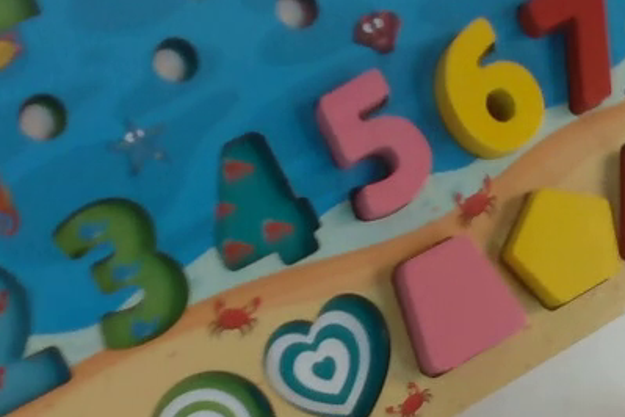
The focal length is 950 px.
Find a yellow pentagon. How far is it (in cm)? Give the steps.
Position in the image: (559, 250)
Opposite edges: (511, 269), (610, 213)
Apparent size = sqrt((610 - 511)^2 + (269 - 213)^2) = 114 px
Physical size ≈ 3.6 cm
Depth = focal length * physical size / apparent size = 950 * 3.6 / 114 = 30.0 cm
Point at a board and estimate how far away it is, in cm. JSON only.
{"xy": [235, 218], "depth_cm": 26.6}
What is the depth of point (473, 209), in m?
0.283
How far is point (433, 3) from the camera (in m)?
0.287
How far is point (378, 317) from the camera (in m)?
0.274
